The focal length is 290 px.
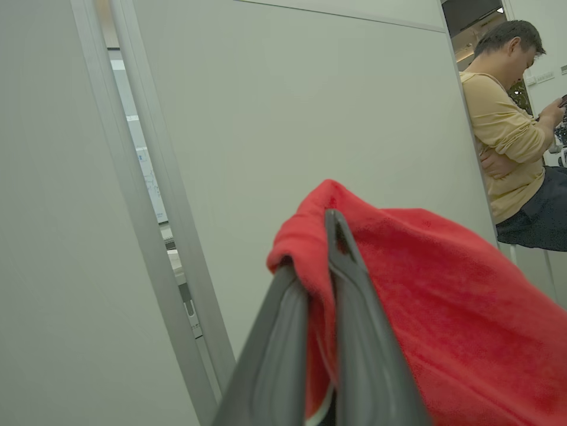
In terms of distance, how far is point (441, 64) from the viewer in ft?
2.72

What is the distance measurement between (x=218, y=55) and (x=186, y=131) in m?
0.16

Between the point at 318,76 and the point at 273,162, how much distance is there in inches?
9.54

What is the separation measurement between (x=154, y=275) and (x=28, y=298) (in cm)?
15.0

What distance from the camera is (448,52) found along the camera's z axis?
83.9cm

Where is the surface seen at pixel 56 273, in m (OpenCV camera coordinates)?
(-0.300, 0.080, 0.398)

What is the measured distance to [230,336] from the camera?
19.30 inches

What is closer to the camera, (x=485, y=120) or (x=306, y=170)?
(x=306, y=170)

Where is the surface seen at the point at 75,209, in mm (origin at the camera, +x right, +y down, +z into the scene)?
(-288, -5, 414)

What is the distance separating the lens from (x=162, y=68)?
456 mm

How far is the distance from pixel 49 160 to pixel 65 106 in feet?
0.26

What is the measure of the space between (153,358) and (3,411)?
17.4 cm

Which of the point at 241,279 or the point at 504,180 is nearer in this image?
the point at 241,279

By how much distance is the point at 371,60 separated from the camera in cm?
72.5

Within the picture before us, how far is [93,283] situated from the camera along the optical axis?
0.41 meters

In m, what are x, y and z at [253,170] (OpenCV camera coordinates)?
(-0.055, -0.079, 0.532)

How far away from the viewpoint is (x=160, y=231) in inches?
17.78

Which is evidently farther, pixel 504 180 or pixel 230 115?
pixel 504 180

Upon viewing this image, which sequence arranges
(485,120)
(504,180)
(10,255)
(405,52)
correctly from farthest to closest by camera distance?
(504,180), (485,120), (405,52), (10,255)

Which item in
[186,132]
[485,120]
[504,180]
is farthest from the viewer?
[504,180]

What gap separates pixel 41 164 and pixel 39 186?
31 mm

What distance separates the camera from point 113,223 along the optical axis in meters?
0.43

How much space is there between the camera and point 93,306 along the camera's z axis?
16.24 inches
